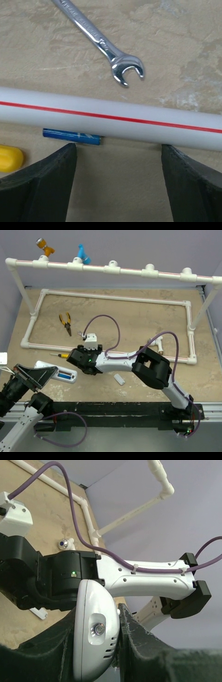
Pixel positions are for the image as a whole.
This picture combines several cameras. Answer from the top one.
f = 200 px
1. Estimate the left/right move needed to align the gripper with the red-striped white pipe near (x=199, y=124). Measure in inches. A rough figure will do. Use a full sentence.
To be in line with the red-striped white pipe near (x=199, y=124), the fingertips should slide 2in to the right.
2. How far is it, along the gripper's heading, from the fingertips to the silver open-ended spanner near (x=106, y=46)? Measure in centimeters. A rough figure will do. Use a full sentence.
Ignoring sideways offset, the silver open-ended spanner near (x=106, y=46) is ahead of the fingertips along the gripper's pointing direction by 6cm.
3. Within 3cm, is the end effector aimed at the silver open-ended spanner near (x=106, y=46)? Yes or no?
no
